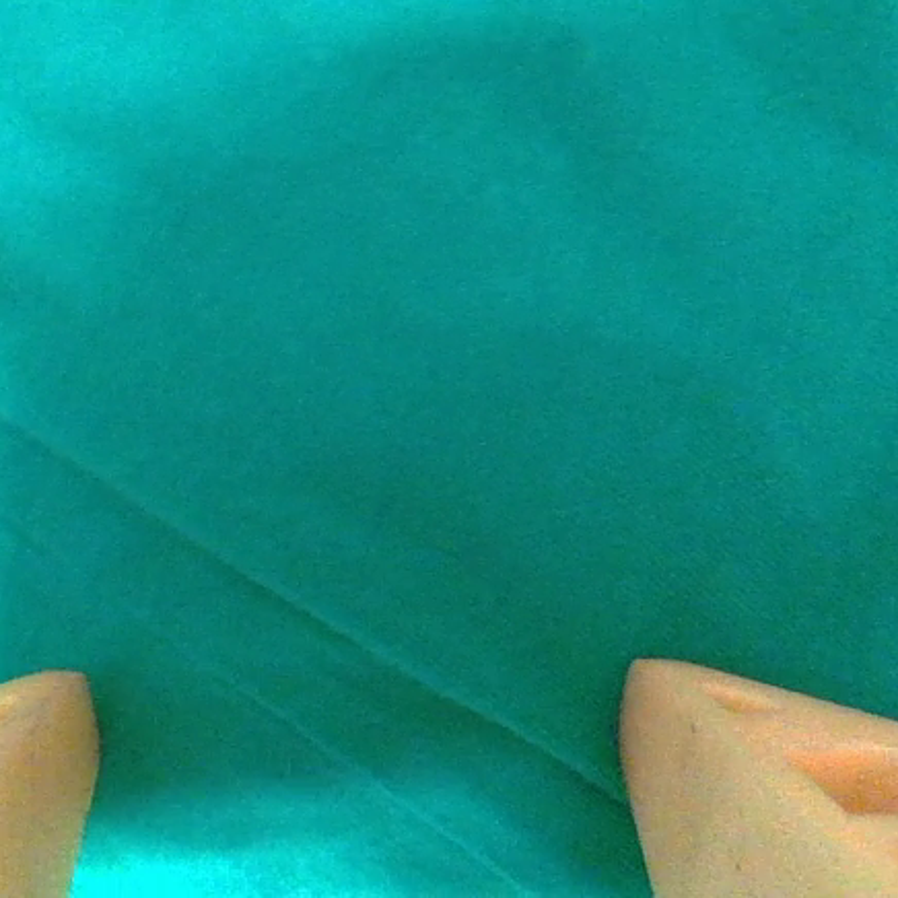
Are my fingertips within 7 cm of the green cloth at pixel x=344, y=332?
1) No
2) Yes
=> 2
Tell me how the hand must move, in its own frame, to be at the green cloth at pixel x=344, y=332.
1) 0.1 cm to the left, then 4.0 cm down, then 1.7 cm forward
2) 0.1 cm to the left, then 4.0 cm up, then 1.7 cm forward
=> 2
